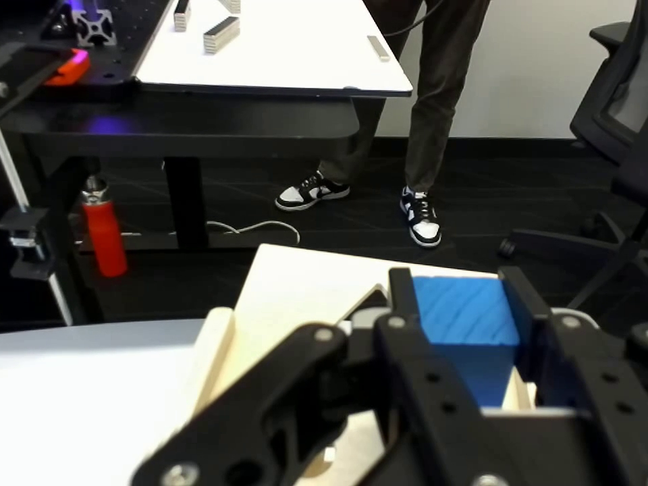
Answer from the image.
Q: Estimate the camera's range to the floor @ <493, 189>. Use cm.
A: Its depth is about 196.7 centimetres.
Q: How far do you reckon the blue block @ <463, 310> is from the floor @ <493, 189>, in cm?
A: Around 194.7 centimetres, point to point.
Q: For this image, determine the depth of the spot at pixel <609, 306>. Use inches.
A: Close to 57.4 inches.
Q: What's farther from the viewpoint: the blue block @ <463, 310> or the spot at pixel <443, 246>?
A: I'd go with the spot at pixel <443, 246>.
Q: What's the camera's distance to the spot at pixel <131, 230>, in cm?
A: Maybe 161.0 centimetres.
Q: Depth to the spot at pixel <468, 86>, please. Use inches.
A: The spot at pixel <468, 86> sits about 77.8 inches away.
